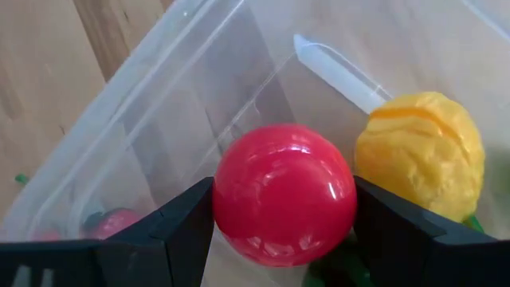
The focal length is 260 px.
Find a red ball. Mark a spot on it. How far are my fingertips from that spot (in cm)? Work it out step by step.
Where the fingertips would meet: at (284, 189), depth ~ 10.9 cm
Red ball: at (284, 191), depth ~ 8.1 cm
Forward = object depth - fingertip depth = 8.1 - 10.9 = -2.8 cm
Right of the fingertips ~ -0.3 cm
Down from the fingertips ~ -0.4 cm
Distance = sqrt(forward**2 + right**2 + down**2) = sqrt((-2.8)**2 + (-0.3)**2 + (-0.4)**2) = 2.8 cm
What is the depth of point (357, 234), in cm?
9.5
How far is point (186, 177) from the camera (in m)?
0.140
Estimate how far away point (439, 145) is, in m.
0.097
